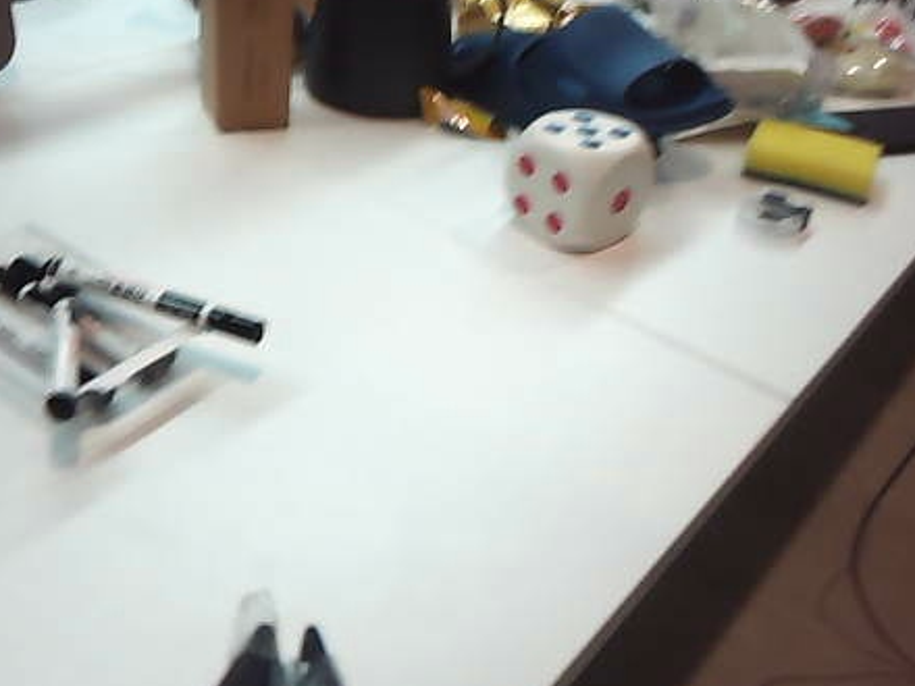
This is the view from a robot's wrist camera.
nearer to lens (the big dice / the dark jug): The big dice.
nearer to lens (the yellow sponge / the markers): The markers.
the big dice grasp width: 11.1 cm.
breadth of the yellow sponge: 4.7 cm.
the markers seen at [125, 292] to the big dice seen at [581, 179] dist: 32.4 cm.
